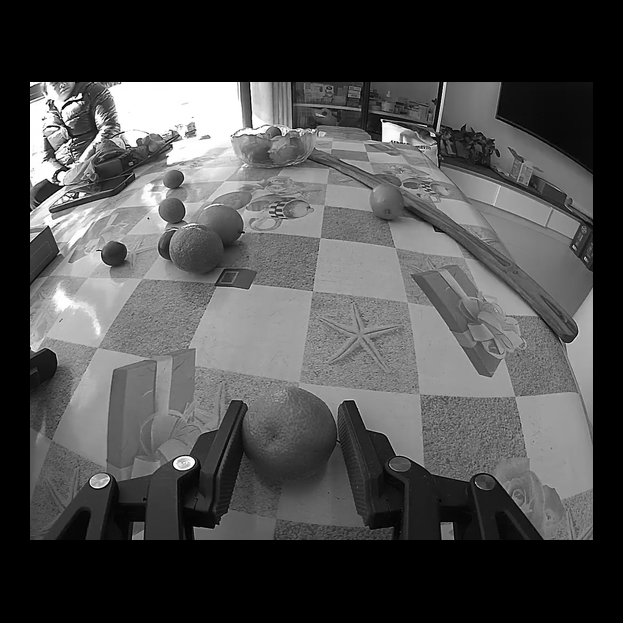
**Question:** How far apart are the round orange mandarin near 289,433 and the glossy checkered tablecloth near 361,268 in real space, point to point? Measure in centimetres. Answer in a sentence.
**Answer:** The distance is about 14.2 cm.

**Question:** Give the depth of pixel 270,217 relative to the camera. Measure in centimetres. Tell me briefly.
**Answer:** Around 25.4 cm.

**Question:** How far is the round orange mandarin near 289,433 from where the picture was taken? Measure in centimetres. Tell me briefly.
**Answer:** Looks like 9.0 cm.

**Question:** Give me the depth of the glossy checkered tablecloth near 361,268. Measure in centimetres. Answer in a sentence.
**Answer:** It's about 20.5 cm away.

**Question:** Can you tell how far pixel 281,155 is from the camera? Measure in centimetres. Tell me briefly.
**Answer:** Maybe 34.4 cm.

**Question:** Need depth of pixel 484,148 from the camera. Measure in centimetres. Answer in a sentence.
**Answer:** I'd estimate 154.9 cm.

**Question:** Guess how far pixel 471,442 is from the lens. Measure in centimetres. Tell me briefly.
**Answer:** About 11.6 cm from the camera.

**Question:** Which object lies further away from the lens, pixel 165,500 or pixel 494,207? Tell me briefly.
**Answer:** Looks like pixel 494,207.

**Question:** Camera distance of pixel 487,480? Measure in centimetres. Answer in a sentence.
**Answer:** I'd say 6.1 cm.

